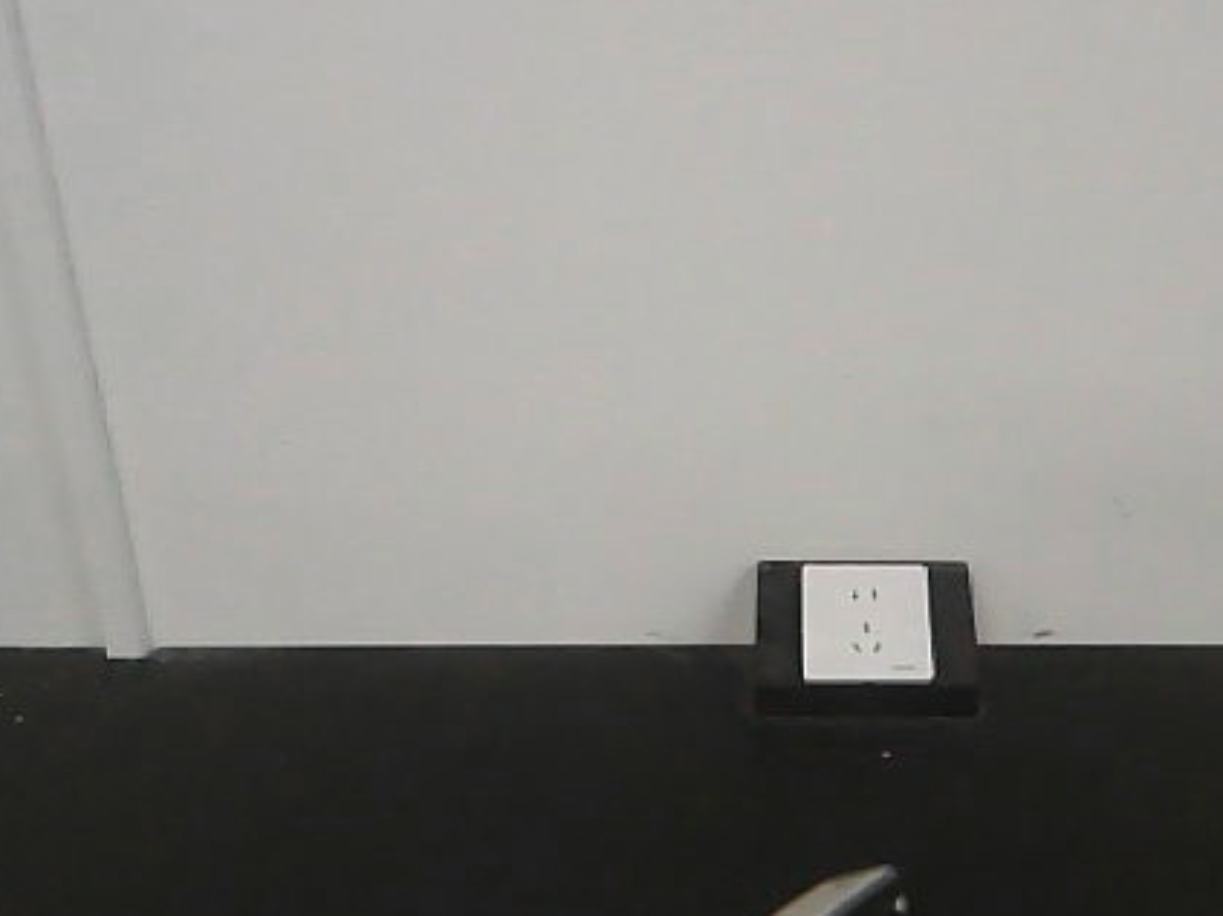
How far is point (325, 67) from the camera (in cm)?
84.7
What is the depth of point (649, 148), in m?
0.865
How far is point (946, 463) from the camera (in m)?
0.952
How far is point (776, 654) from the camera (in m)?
0.940
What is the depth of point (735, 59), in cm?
84.0
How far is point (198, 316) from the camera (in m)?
0.915
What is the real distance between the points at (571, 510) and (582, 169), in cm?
23.0
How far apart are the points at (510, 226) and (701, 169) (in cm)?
12.4
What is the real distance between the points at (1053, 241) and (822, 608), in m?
0.279
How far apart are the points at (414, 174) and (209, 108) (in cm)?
12.5
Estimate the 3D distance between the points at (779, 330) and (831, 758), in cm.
27.5
